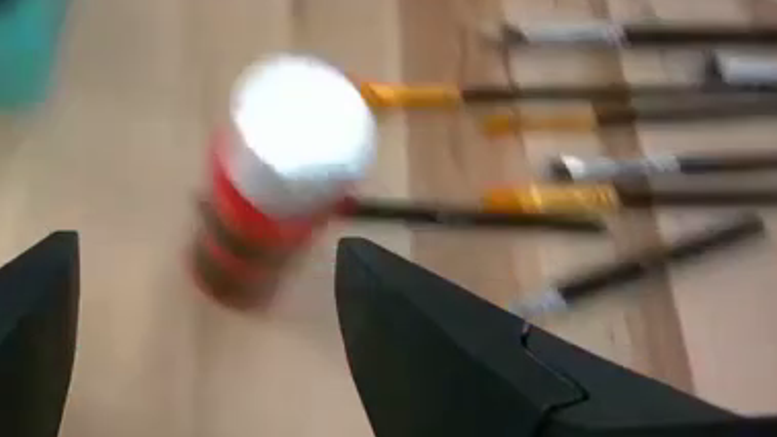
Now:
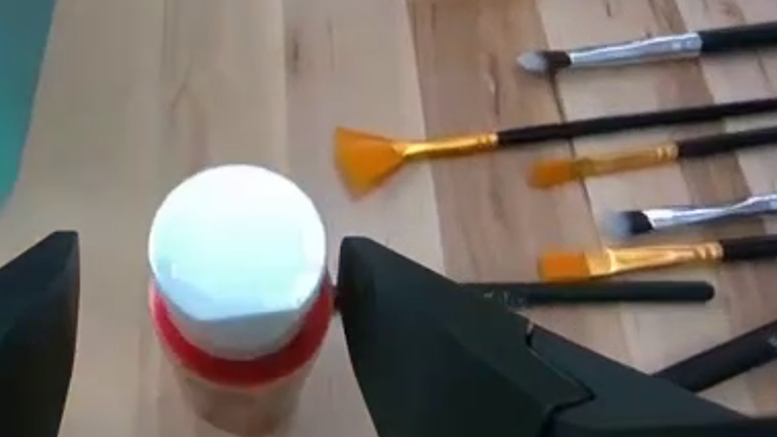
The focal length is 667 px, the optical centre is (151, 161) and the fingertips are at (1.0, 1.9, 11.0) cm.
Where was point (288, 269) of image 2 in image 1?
[338, 153]
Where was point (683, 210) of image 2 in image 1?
[594, 166]
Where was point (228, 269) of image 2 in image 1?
[293, 148]
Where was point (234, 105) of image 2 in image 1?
[243, 35]
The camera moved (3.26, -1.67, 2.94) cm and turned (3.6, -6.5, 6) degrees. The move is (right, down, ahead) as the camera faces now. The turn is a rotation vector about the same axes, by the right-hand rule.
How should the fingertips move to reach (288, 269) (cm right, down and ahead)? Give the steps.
Same point in image 1: (338, 153)
Lens distortion: small
Corrected for the turn = (338, 153) rotated by (-3.6, 6.5, -6) degrees = (423, 171)
Shift in x = 423 - 288 = 135 px
Pixels from centre = 423 - 151 = 272 px
Depth = (focal length × move right - pixels from centre × move ahead) / shift = (667 × 3.26 - 272 × 2.94) / 135 = (2174.42 - 799.68) / 135 = 1374.74 / 135 = 10.2 cm
Right of the camera = (x - centre x) × depth / focal length = (288 - 151) × 10.2 / 667 = 2.1 cm
Down from the camera = (y - centre y) × depth / focal length = (269 - 161) × 10.2 / 667 = 1.7 cm
Offset = (right, down, depth) - fingertips = (2.1, 1.7, 10.2) - (1.0, 1.9, 11.0) = (1.1, -0.2, -0.8) cm
Would closing now pinch that exact spot? yes
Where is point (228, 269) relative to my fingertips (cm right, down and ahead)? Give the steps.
Same point in image 1: (293, 148)
Lens distortion: small
Corrected for the turn = (293, 148) rotated by (-3.6, 6.5, -6) degrees = (374, 171)
Shift in x = 374 - 228 = 146 px
Pixels from centre = 374 - 151 = 223 px
Depth = (focal length × move right - pixels from centre × move ahead) / shift = (667 × 3.26 - 223 × 2.94) / 146 = (2174.42 - 655.62) / 146 = 1518.8 / 146 = 10.4 cm
Right of the camera = (x - centre x) × depth / focal length = (228 - 151) × 10.4 / 667 = 1.2 cm
Down from the camera = (y - centre y) × depth / focal length = (269 - 161) × 10.4 / 667 = 1.7 cm
Offset = (right, down, depth) - fingertips = (1.2, 1.7, 10.4) - (1.0, 1.9, 11.0) = (0.2, -0.2, -0.6) cm
Would closing now pinch that exact spot? yes
